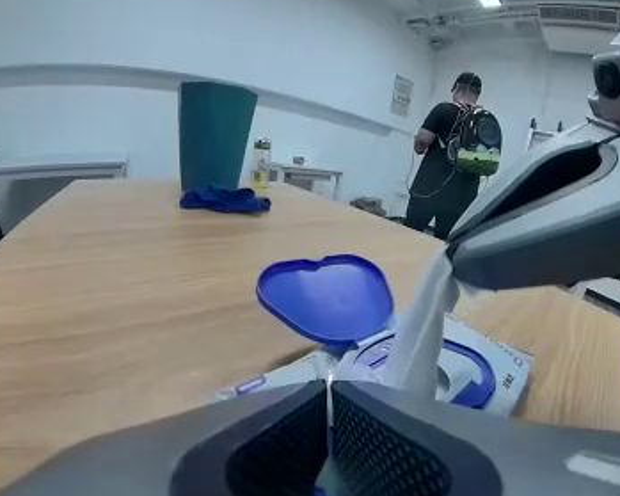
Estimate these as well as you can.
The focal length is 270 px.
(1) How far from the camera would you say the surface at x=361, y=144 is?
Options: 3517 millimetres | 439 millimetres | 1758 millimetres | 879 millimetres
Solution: 3517 millimetres
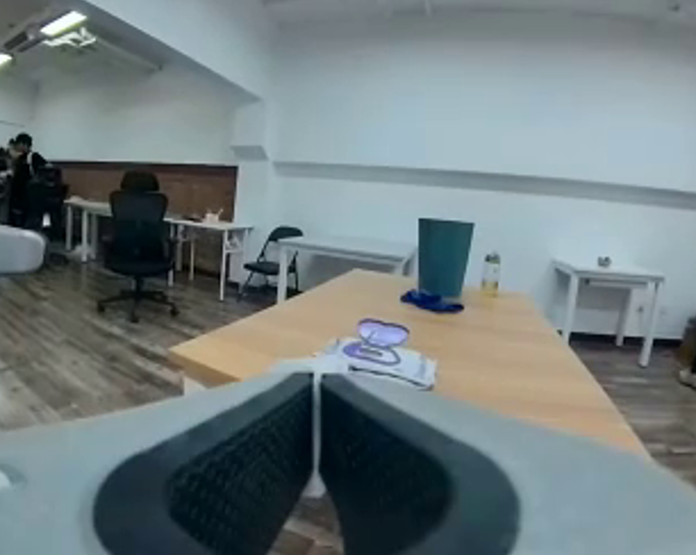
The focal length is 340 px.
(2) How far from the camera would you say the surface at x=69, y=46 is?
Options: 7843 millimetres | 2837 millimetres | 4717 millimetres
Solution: 2837 millimetres
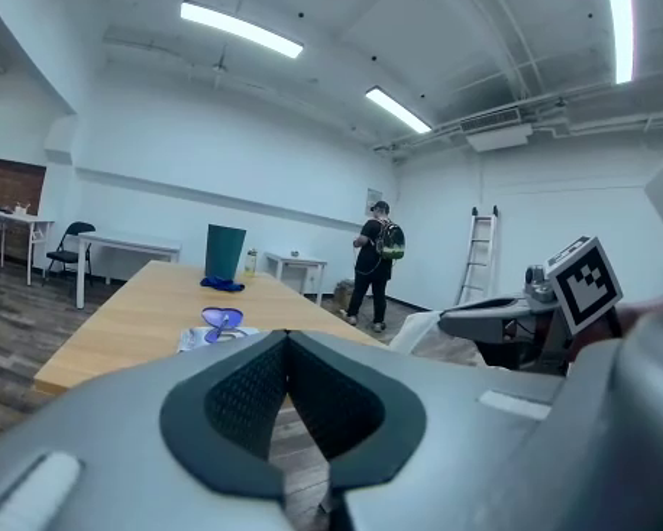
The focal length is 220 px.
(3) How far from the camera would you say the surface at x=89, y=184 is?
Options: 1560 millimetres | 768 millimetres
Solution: 1560 millimetres
